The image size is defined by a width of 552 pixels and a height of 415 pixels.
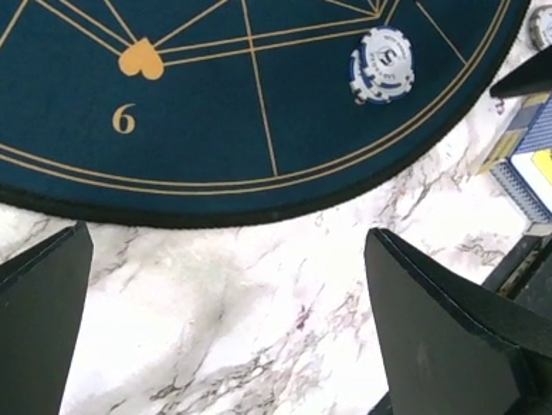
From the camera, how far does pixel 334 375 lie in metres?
0.345

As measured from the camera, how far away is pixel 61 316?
0.126 meters

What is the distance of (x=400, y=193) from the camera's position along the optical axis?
36.8 cm

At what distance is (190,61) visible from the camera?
0.302m

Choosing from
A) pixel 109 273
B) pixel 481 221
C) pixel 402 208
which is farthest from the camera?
pixel 481 221

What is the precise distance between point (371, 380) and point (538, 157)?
194 millimetres

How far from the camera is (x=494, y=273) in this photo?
40.3 cm

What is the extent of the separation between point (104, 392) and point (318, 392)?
0.126m

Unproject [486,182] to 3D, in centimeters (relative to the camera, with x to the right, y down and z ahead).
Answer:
(14.9, -1.8, 40.0)

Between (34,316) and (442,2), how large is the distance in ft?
1.165

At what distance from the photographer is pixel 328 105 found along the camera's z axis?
34.0 cm

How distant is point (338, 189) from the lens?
34.3cm

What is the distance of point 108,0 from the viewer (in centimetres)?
28.3

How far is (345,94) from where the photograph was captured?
34.5 cm

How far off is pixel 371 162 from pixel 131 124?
15.1 centimetres

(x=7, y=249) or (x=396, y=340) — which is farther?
(x=7, y=249)

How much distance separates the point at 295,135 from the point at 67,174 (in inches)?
5.19

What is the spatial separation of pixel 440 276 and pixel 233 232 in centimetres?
21.5

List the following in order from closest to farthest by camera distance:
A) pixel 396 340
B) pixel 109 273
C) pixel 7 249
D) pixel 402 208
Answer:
1. pixel 396 340
2. pixel 7 249
3. pixel 109 273
4. pixel 402 208

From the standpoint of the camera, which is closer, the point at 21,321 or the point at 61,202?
the point at 21,321

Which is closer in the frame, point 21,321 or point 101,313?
point 21,321

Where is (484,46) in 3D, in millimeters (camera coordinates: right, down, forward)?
(149, -115, 396)

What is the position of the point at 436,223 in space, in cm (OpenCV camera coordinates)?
(10.8, 1.1, 38.0)
